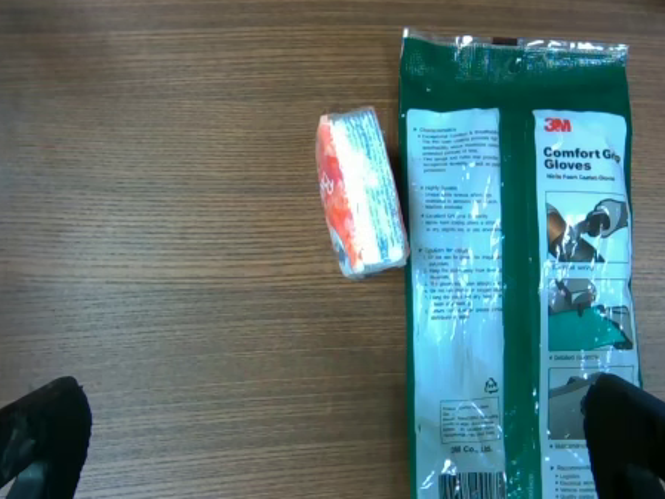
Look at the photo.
Question: Find the left/right offset of the small orange-and-white packet relative to the tips of the gripper.
Answer: 0.8 centimeters right

Question: Give the along-axis distance from the fingertip plane to the small orange-and-white packet.
Answer: about 12.6 centimeters

